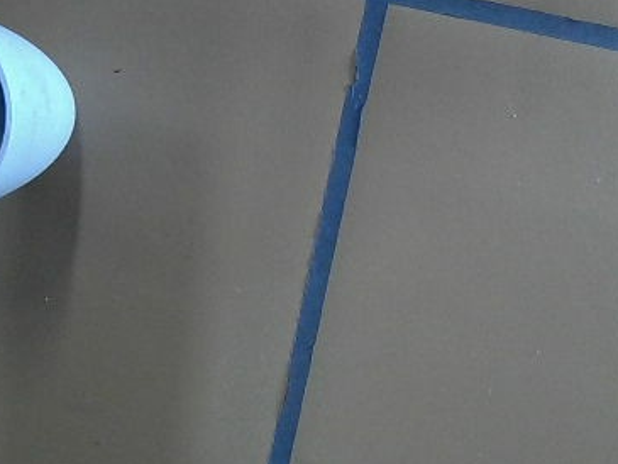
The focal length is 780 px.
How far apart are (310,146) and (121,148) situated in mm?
87

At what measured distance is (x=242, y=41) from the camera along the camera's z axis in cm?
35.2

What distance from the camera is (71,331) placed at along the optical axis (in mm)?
375

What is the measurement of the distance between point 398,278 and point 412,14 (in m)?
0.122

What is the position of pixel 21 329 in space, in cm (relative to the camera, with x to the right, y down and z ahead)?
(-13.5, 4.5, 37.6)

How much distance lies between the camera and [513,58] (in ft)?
1.151

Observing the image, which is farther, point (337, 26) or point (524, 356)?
point (524, 356)

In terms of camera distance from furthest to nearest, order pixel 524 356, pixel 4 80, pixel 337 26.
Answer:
pixel 524 356 → pixel 337 26 → pixel 4 80

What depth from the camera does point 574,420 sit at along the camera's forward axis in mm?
377

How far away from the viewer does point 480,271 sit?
36.7 centimetres

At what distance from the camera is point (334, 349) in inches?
14.73

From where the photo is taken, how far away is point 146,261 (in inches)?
14.54

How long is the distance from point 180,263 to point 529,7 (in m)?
0.199

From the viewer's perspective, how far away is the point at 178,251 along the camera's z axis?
36.8cm

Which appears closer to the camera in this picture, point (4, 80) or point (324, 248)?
point (4, 80)

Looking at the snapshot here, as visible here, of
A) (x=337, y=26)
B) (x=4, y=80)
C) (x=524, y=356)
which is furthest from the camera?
(x=524, y=356)

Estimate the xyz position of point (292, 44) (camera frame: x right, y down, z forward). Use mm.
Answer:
(-8, -85, 352)

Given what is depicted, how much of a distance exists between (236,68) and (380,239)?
0.103 metres

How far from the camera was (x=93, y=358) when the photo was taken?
0.377 meters

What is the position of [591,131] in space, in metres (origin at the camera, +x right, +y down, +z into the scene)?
(0.130, -0.046, 0.355)

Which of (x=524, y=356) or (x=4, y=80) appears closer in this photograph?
(x=4, y=80)

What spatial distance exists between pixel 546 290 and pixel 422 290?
5.8 cm

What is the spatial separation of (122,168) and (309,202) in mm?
87
